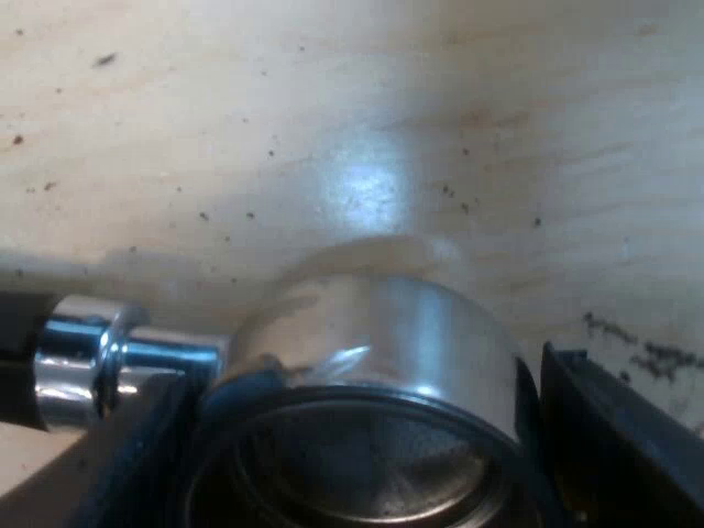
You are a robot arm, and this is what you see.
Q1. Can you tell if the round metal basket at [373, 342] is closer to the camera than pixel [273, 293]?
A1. yes

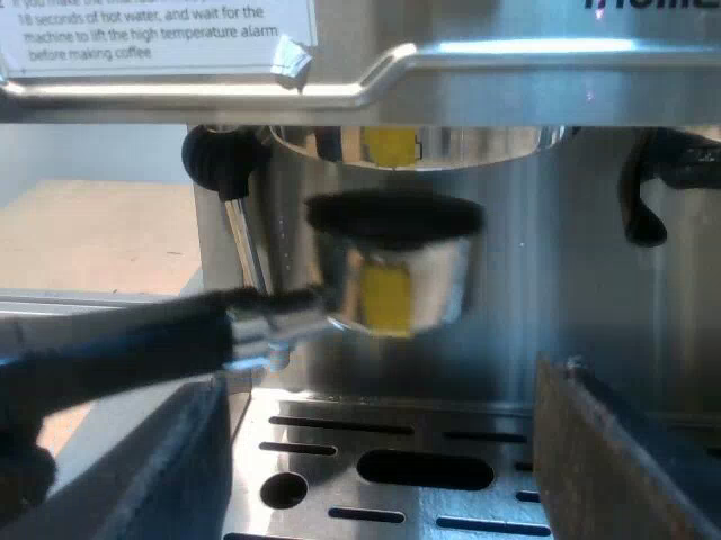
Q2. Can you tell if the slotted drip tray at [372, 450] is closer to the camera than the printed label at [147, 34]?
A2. no

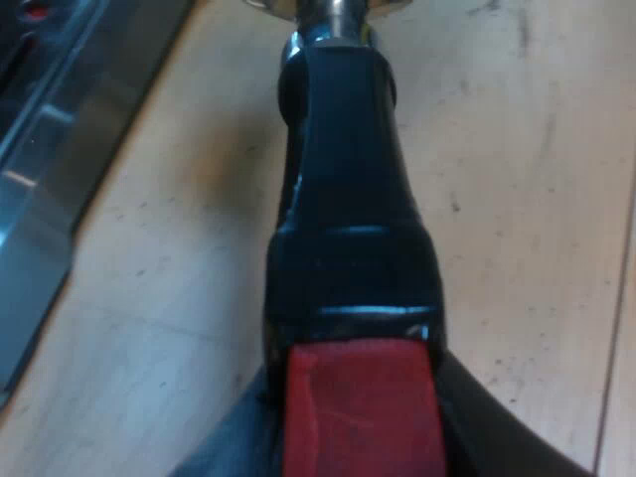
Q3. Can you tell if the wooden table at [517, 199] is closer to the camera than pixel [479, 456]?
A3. no

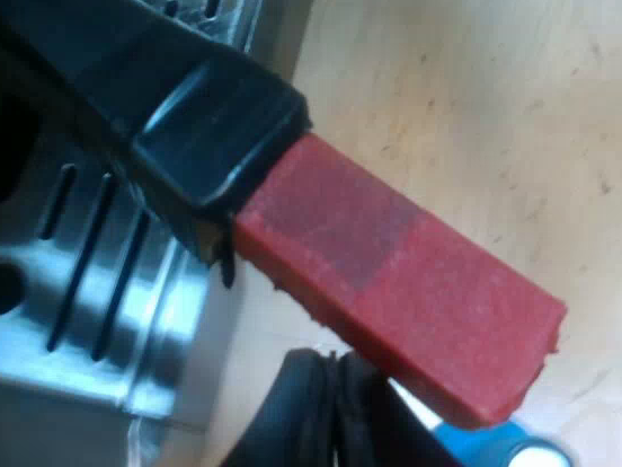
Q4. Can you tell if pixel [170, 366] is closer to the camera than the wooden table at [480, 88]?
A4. yes

